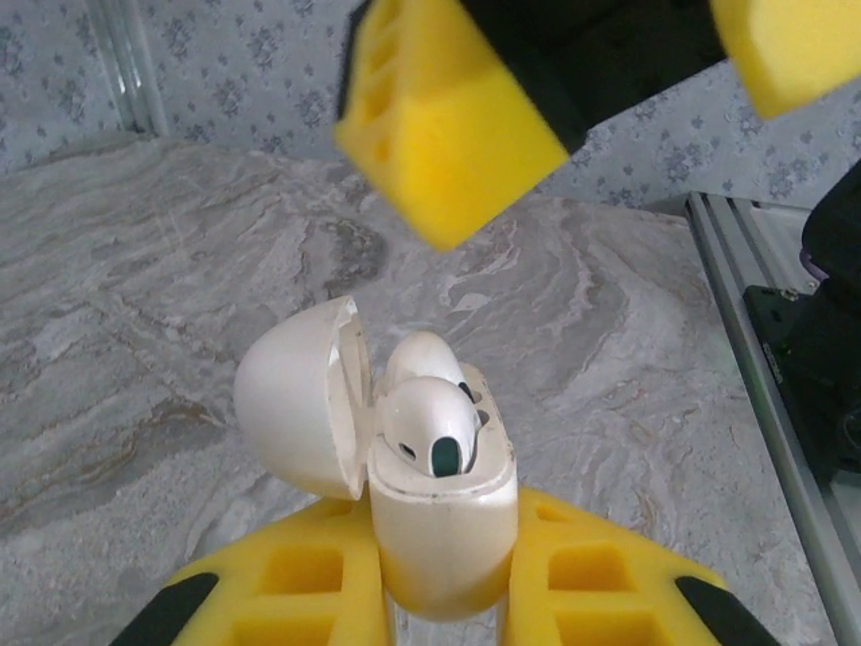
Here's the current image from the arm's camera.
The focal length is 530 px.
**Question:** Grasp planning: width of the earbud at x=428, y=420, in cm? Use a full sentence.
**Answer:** A gripper closing on the earbud at x=428, y=420 needs an opening of about 1.4 centimetres.

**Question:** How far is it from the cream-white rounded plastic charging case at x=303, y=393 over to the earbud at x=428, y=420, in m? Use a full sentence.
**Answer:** The distance of the cream-white rounded plastic charging case at x=303, y=393 from the earbud at x=428, y=420 is about 0.016 metres.

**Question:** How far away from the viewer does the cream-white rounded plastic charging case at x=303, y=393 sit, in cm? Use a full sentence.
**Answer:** In camera coordinates, the cream-white rounded plastic charging case at x=303, y=393 has a depth of 6.3 centimetres.

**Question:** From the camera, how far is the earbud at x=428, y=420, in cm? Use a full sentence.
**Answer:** In this image, the depth of the earbud at x=428, y=420 is roughly 6.7 centimetres.

